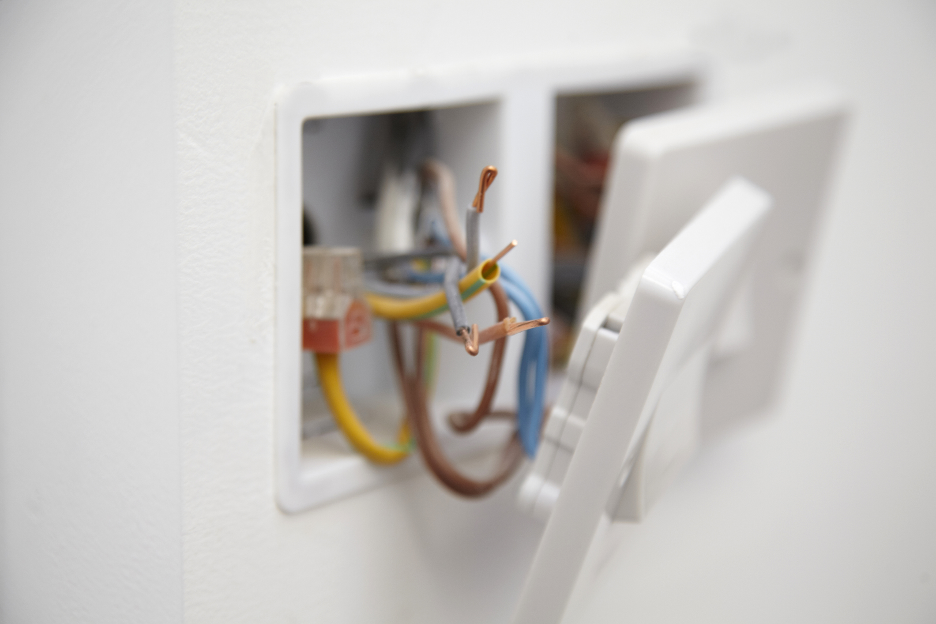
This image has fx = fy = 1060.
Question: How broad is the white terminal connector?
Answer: I'd estimate 0.4 inches.

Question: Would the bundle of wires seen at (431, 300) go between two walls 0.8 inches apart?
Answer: no

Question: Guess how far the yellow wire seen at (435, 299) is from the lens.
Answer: Somewhere near 7.3 inches.

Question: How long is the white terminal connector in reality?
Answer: Looks like 0.7 inches.

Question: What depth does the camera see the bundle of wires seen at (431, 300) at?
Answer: It's about 7.3 inches away.

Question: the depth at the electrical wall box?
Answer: Close to 9.0 inches.

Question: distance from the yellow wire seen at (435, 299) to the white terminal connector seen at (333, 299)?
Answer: It comes to 0.7 inches.

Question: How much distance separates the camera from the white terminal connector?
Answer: 7.5 inches, roughly.

